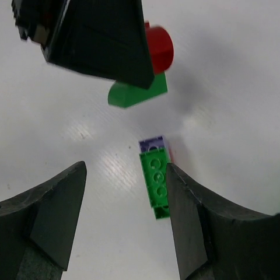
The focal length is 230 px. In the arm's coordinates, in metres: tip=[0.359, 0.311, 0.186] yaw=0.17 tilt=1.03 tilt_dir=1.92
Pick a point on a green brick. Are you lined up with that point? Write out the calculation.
Green brick: pixel (156, 184)
Spot straight below the gripper: (159, 167)
Offset right in the image: about -0.004 m
Offset up in the image: about -0.019 m
Image right, in the arm's axes = (cos(yaw), sin(yaw)) = (cos(0.17), sin(0.17)) = (0.986, 0.169)
Image up, in the arm's axes = (-sin(yaw), cos(yaw)) = (-0.169, 0.986)
Move = offset right * image right + offset up * image up = -0.004 * (0.986, 0.169) + (-0.019) * (-0.169, 0.986) = (-0.001, -0.019) m
Target = tip + move = (0.359, 0.311) + (-0.001, -0.019) = (0.358, 0.292) m
Distance to move = sqrt((-0.001)^2 + (-0.019)^2) = 0.019 m
Lined up (within 0.02 m)? 0.019 < 0.02, so yes
